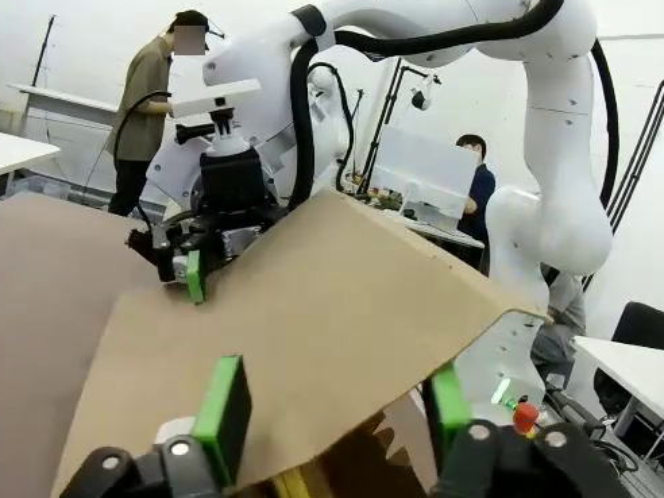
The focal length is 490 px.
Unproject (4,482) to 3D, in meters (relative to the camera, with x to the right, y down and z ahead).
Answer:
(-0.196, 0.142, 0.222)

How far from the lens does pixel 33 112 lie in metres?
3.185

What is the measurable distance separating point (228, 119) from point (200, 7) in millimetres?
3696

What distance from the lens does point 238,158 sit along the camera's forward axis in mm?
395

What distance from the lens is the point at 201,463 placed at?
10.1cm

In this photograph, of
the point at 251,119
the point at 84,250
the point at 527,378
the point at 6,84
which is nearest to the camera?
the point at 251,119

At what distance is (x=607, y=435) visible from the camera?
802 millimetres

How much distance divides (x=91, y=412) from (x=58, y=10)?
4.200 m

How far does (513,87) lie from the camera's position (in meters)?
3.901

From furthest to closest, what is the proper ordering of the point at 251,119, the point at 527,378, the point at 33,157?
the point at 33,157
the point at 527,378
the point at 251,119

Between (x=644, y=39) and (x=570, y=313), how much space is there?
79.21 inches

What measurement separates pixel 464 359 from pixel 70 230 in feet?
2.201

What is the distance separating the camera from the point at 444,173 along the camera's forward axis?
8.071 ft

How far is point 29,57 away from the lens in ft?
10.800

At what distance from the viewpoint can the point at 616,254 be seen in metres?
2.586

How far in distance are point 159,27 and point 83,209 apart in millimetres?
3339

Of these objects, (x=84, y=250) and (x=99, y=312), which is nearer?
(x=99, y=312)

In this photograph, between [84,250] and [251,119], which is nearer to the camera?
[251,119]

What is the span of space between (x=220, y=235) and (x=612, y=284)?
2.805m

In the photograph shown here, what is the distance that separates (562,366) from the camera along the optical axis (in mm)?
2358

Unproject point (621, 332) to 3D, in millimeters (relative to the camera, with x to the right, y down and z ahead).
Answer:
(1053, 311, 1549)

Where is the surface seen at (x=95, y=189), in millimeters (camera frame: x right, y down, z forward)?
(-1828, -449, 3452)

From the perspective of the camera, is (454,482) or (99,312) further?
(99,312)
